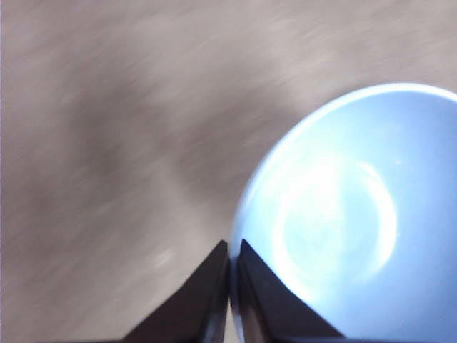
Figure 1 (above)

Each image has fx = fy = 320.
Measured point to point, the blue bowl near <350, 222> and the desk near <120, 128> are 0.20 m apart.
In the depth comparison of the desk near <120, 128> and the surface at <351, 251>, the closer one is the surface at <351, 251>.
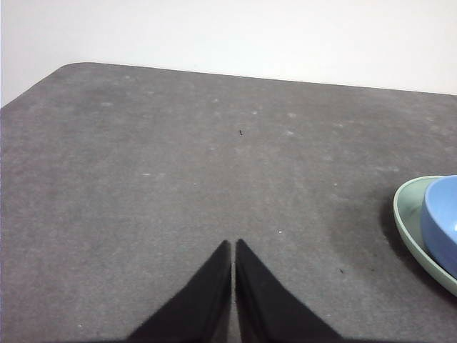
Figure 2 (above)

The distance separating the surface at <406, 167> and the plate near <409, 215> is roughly 0.14 m.
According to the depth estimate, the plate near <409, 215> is 0.33 m from the camera.
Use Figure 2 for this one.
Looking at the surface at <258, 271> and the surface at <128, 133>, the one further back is the surface at <128, 133>.
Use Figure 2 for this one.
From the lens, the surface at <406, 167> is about 0.44 m away.
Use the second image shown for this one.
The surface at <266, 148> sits 0.44 m from the camera.
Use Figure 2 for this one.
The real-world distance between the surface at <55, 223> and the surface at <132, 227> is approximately 0.07 m.
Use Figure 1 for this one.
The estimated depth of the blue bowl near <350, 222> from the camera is 0.17 m.
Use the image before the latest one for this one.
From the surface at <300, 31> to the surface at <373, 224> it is 0.26 m.
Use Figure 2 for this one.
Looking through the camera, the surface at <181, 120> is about 0.49 m away.
